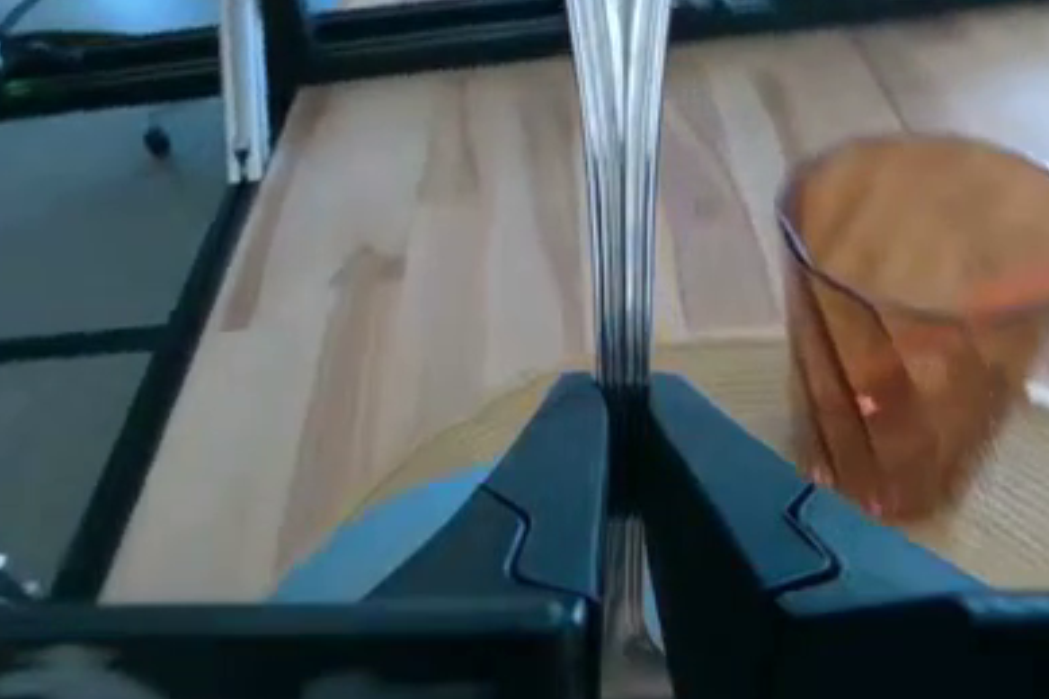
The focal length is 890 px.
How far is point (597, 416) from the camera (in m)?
0.092
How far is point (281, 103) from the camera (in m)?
0.567
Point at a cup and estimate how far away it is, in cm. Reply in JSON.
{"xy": [939, 233], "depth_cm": 28.0}
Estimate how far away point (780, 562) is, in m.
0.064
